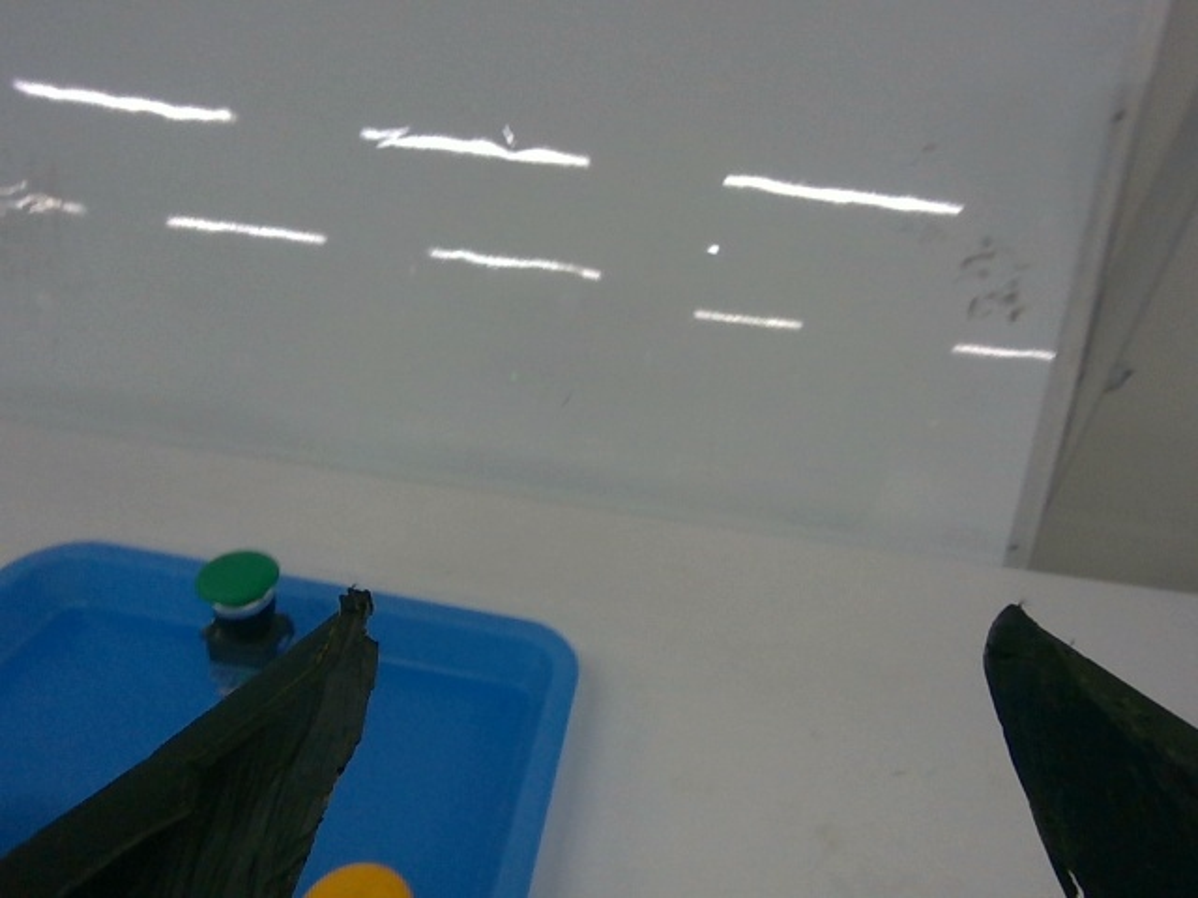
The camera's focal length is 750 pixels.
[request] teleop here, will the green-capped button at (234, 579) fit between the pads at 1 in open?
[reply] No.
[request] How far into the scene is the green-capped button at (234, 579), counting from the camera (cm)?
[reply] 36.3 cm.
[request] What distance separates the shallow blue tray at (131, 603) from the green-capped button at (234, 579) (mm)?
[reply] 123 mm.
